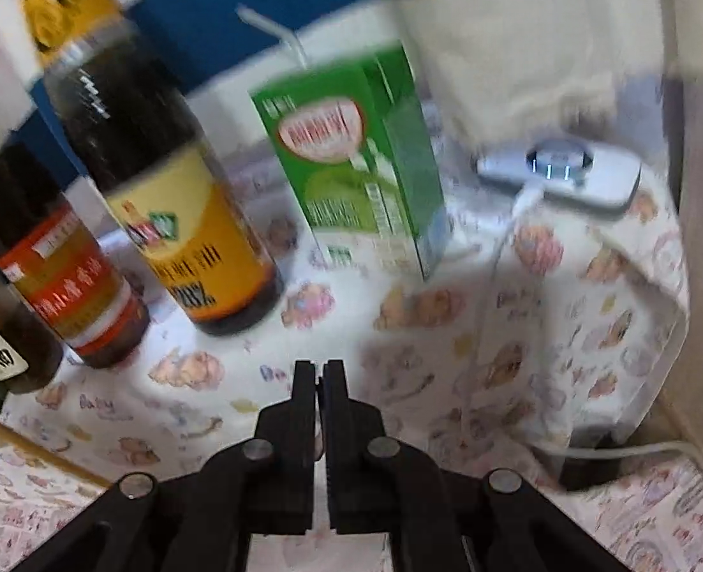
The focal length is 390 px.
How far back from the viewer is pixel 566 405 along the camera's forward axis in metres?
0.24

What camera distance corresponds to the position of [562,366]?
218 mm

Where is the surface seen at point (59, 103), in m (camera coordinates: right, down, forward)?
(-0.124, -0.078, 0.119)

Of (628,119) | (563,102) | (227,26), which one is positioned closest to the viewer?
(563,102)

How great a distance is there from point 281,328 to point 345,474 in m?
0.13

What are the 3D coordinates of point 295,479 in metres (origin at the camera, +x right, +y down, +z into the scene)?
(-0.011, 0.039, 0.072)

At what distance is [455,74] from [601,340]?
0.24m

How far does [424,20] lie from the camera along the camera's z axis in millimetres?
94

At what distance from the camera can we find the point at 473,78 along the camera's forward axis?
0.327 ft

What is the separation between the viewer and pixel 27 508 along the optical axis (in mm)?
292

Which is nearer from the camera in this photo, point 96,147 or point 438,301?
point 96,147

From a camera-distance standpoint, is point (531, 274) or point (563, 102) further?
point (531, 274)

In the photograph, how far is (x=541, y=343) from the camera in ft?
0.71

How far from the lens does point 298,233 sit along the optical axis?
0.26m

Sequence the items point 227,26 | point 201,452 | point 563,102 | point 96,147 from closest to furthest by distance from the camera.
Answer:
point 563,102, point 96,147, point 227,26, point 201,452

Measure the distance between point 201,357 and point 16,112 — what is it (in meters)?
0.19

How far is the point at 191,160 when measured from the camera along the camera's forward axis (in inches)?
5.97

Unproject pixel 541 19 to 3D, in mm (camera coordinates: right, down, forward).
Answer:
(57, -75, 83)

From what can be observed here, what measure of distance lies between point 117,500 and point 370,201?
0.15 metres

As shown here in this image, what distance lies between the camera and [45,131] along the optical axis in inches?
6.38

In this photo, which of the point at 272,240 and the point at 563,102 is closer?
the point at 563,102

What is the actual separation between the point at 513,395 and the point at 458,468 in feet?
0.21

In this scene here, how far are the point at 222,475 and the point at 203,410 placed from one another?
16.5 centimetres
